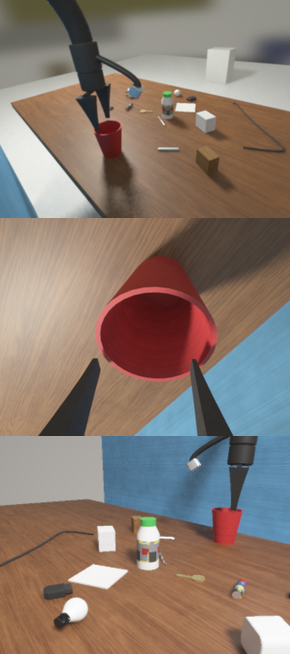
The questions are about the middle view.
A straight line from the cup @ [156, 324] to point [62, 290] would be 4.0 inches long.
Of the cup @ [156, 324] and point [50, 377], the camera is farther from point [50, 377].
The camera is separated from point [10, 270] by 8.1 inches.
